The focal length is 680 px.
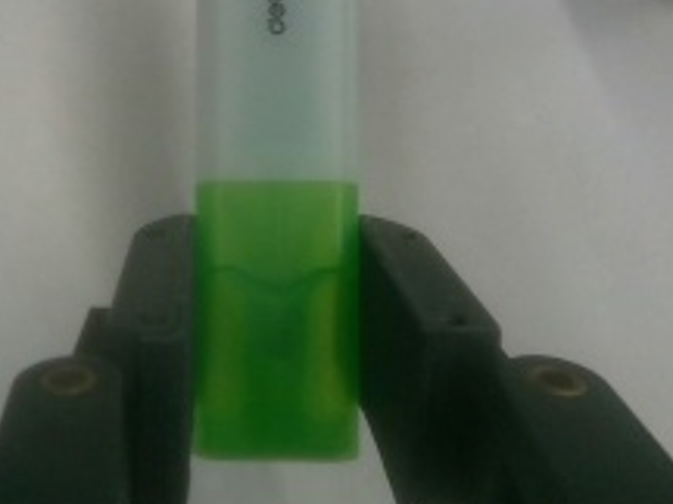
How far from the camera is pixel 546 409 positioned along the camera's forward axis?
0.220 ft

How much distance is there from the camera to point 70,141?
139mm

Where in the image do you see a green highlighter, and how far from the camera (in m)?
(278, 163), 0.084 m

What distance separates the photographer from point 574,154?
0.187 metres

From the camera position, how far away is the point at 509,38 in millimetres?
187

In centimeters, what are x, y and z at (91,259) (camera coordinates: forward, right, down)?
(13.6, -5.1, 0.2)

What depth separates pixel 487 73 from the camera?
0.182 m

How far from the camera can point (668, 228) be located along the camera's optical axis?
7.63 inches

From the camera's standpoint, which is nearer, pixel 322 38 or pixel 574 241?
pixel 322 38

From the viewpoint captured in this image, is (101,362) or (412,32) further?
(412,32)

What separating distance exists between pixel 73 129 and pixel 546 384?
0.362 ft

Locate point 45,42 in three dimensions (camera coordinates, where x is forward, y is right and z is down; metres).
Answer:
(0.140, -0.064, -0.047)

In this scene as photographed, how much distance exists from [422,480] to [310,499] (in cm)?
7.7

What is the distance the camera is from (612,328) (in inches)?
7.14

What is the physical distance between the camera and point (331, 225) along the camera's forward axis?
0.276 ft

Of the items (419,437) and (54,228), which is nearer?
(419,437)

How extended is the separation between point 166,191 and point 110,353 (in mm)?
82

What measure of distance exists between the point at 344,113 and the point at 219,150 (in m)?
0.016
